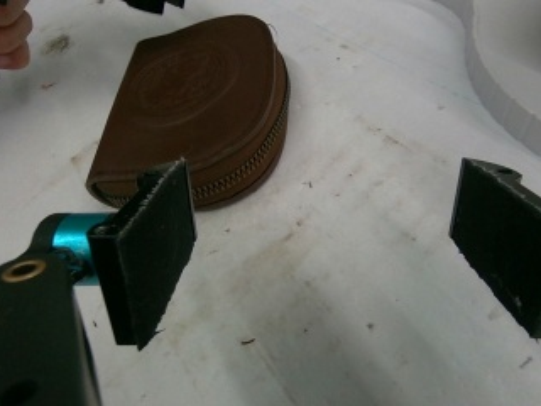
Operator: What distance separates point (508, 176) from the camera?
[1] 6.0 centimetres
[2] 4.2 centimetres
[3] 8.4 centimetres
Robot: 3
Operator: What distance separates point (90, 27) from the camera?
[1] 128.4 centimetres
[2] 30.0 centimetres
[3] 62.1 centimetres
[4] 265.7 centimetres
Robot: 2
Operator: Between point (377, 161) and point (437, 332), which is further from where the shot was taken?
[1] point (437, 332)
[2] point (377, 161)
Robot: 2
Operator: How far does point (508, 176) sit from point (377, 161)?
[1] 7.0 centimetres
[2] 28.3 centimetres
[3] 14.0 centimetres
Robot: 1
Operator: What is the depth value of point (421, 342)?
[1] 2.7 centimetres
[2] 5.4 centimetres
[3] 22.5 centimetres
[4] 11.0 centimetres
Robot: 4
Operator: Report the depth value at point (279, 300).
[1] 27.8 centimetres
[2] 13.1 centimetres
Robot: 2
